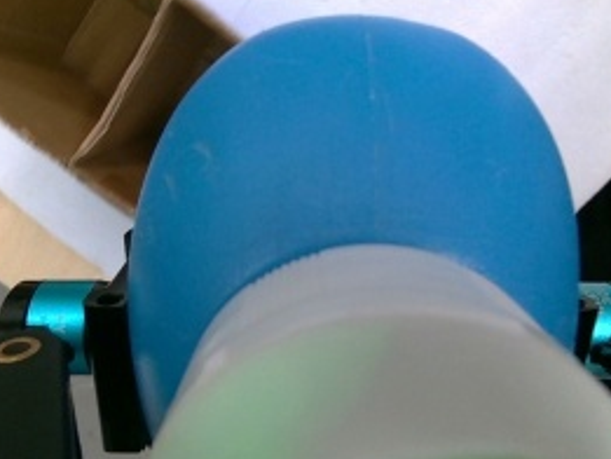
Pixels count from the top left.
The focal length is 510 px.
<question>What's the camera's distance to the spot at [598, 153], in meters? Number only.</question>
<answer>0.400</answer>
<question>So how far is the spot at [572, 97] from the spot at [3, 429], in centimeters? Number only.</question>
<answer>42.0</answer>
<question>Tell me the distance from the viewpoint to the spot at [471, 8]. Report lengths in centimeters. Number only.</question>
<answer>37.3</answer>
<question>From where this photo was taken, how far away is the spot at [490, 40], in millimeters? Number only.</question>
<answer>379</answer>
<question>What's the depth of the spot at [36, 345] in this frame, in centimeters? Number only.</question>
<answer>8.5</answer>
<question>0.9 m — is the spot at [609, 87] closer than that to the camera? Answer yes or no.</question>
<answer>Yes.</answer>
